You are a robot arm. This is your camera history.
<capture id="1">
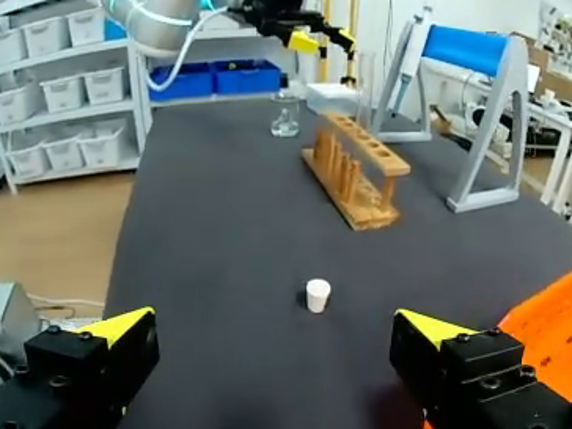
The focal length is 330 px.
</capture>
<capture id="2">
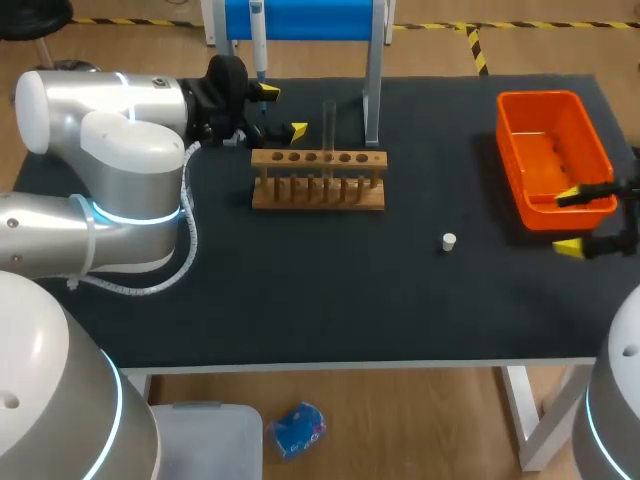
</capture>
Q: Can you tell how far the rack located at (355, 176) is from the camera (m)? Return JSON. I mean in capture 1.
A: {"result_m": 0.422}
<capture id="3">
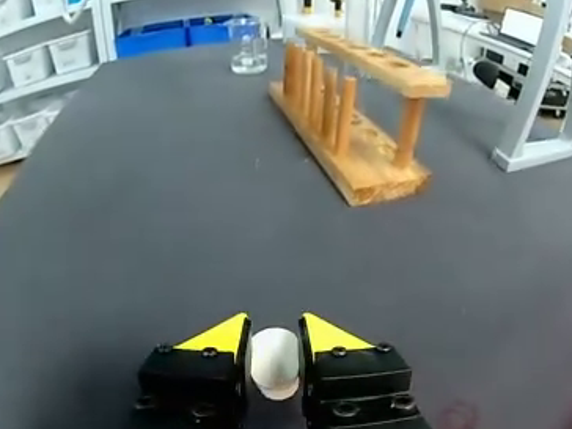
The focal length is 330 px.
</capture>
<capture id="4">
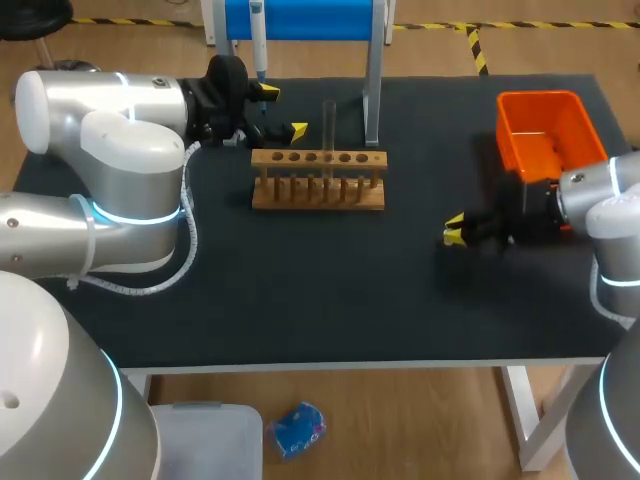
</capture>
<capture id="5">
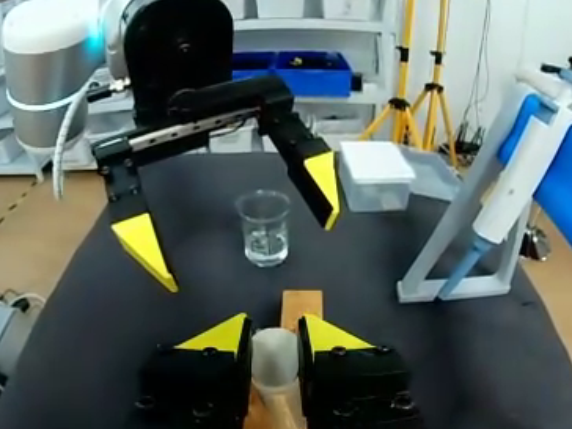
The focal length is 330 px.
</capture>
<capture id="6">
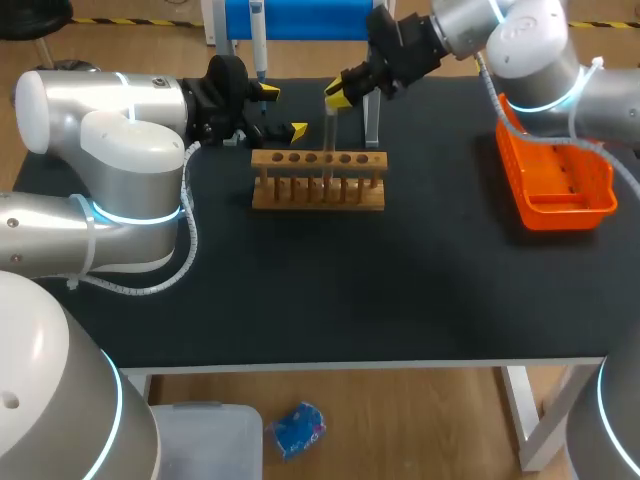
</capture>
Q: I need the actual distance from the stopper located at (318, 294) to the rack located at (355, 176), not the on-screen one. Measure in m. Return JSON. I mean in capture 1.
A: {"result_m": 0.191}
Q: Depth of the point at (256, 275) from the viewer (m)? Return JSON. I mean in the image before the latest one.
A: {"result_m": 0.427}
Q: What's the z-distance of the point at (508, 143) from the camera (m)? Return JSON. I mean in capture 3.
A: {"result_m": 0.258}
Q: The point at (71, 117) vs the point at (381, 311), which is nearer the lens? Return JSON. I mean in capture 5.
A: {"result": "point at (71, 117)"}
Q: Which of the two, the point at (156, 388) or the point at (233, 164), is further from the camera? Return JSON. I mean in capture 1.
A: {"result": "point at (233, 164)"}
